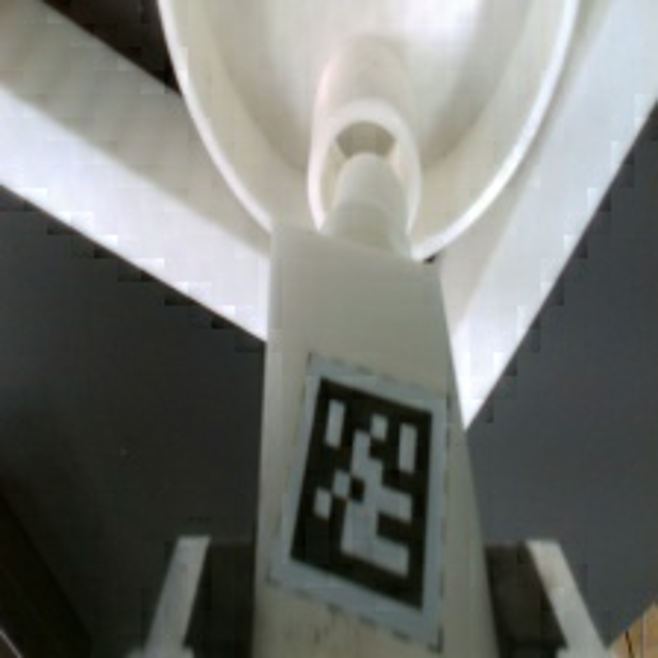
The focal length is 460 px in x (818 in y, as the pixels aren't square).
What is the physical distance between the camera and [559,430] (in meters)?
0.208

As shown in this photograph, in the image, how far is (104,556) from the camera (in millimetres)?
274

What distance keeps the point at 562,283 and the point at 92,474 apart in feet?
0.750

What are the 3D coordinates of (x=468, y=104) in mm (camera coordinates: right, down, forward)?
(41, -38, 143)

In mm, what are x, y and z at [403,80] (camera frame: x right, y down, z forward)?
(21, -40, 136)

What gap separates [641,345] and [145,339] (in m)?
0.206

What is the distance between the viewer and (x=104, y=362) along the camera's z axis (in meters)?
0.210

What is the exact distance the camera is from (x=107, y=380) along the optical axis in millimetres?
214

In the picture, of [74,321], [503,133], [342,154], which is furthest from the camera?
[74,321]

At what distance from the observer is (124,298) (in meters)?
0.194

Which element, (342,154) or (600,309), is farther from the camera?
(600,309)

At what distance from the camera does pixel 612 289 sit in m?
0.176

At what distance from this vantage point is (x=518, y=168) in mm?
134

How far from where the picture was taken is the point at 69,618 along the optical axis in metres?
0.298

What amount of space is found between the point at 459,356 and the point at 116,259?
134 mm

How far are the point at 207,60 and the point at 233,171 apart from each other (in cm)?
1.9

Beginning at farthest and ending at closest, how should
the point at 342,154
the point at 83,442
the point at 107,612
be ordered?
the point at 107,612
the point at 83,442
the point at 342,154

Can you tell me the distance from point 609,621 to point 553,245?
194 millimetres

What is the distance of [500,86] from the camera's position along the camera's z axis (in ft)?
0.444

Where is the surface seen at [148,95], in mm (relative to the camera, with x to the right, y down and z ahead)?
(-61, -42, 153)

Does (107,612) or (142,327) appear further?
(107,612)

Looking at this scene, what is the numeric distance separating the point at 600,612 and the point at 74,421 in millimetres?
286

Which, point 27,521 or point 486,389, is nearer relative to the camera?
point 486,389
